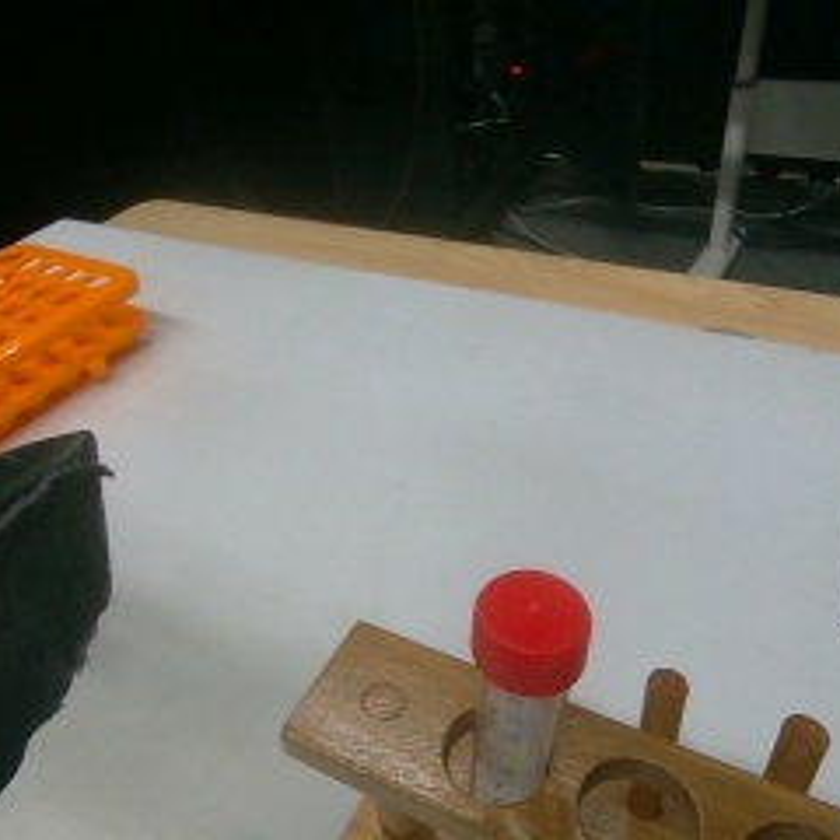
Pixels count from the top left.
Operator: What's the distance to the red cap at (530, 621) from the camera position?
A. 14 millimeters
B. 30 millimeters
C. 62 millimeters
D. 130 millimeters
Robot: D.
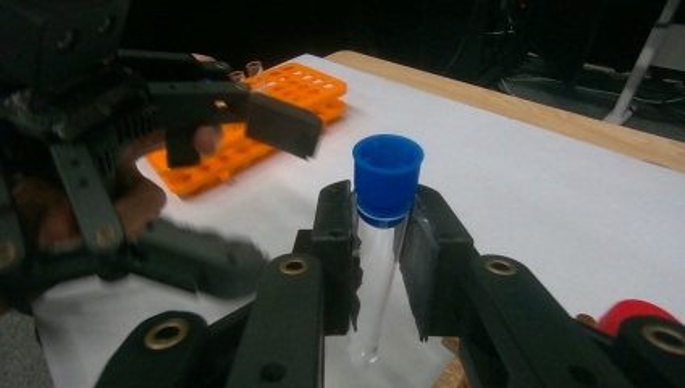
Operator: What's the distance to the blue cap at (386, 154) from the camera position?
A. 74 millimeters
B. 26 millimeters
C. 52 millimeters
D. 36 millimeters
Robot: A.
